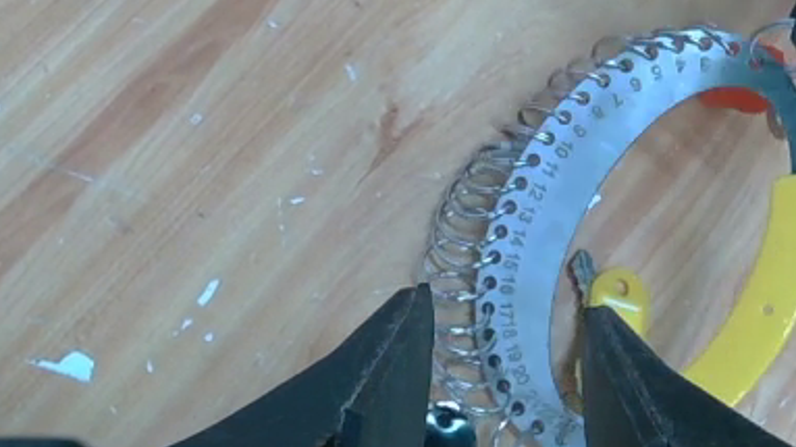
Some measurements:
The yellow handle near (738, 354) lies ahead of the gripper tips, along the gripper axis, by four centimetres.
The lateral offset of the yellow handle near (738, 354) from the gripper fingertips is seven centimetres right.
